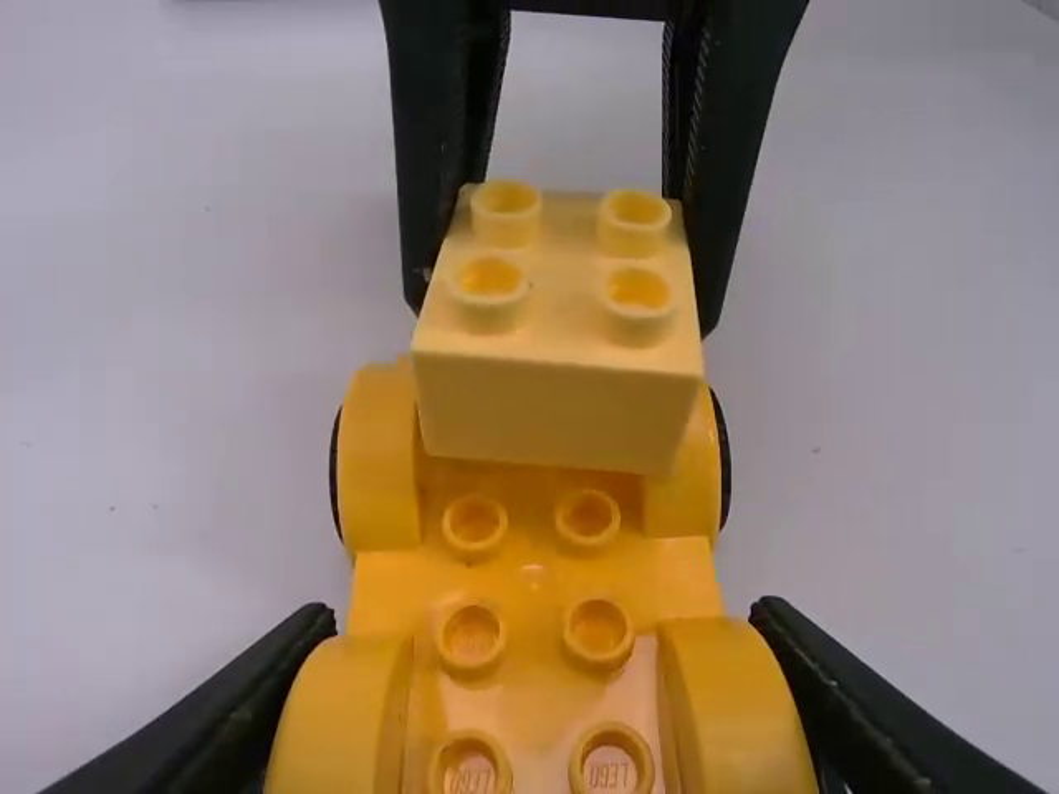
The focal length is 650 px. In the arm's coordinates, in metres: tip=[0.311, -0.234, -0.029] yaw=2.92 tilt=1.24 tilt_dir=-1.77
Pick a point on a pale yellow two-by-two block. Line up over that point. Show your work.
Pale yellow two-by-two block: at (558, 389)
Spot straight below the gripper: (546, 637)
Error right in the image ~ 0.005 m
Error up in the image ~ 0.011 m
Image right, in the arm's axes = (cos(yaw), sin(yaw)) = (cos(2.92), sin(2.92)) = (-0.976, 0.220)
Image up, in the arm's axes = (-sin(yaw), cos(yaw)) = (-0.220, -0.976)
Move = error right * image right + error up * image up = 0.005 * (-0.976, 0.220) + 0.011 * (-0.220, -0.976) = (-0.007, -0.010) m
Target = tip + move = (0.311, -0.234) + (-0.007, -0.010) = (0.304, -0.244) m
Distance to move = sqrt((-0.007)**2 + (-0.010)**2) = 0.012 m
Lined up already (within 0.02 m)? 0.012 < 0.02, so yes
